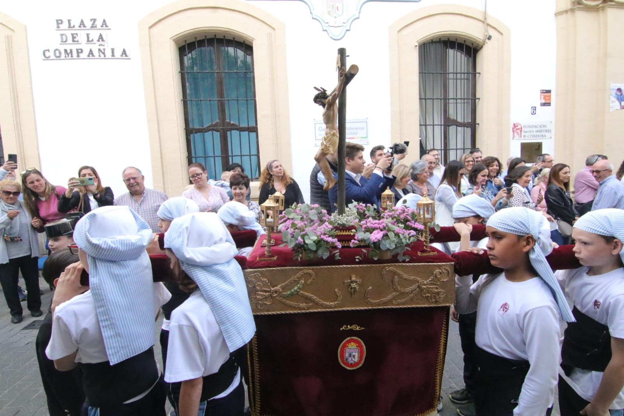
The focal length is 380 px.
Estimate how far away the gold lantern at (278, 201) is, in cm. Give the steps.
Edges: (275, 192), (284, 208)
True span: about 10.5 cm
Span in pixels = sqrt((284 - 275)^2 + (208 - 192)^2) = 18 px
Depth = focal length * true span / span in pixels = 380 * 10.5 / 18 = 221.7 cm
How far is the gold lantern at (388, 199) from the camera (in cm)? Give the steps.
Edges: (387, 188), (387, 209)
True span: about 14.8 cm
Span in pixels = 209 - 188 = 21 px
Depth = focal length * true span / span in pixels = 380 * 14.8 / 21 = 267.8 cm
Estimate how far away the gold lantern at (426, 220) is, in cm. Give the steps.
Edges: (425, 195), (425, 251)
True span: about 29.6 cm
Span in pixels = 251 - 195 = 56 px
Depth = focal length * true span / span in pixels = 380 * 29.6 / 56 = 200.9 cm
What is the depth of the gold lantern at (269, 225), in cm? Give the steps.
Edges: (270, 196), (268, 260)
True span: about 31.8 cm
Span in pixels = sqrt((270 - 268)^2 + (260 - 196)^2) = 64 px
Depth = focal length * true span / span in pixels = 380 * 31.8 / 64 = 188.8 cm
